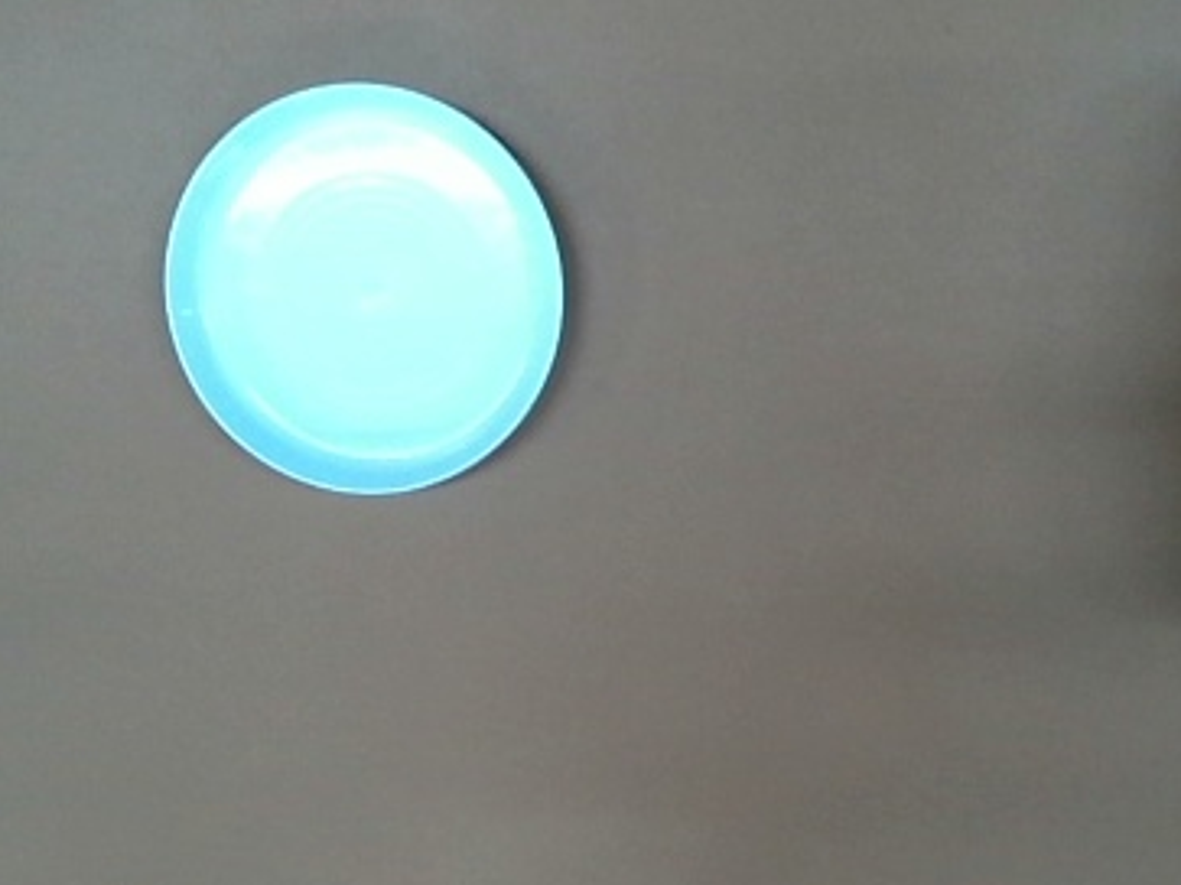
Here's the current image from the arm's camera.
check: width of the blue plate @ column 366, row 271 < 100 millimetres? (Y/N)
N
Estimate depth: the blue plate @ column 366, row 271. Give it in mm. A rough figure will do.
Measured from the camera, the blue plate @ column 366, row 271 is 587 millimetres away.
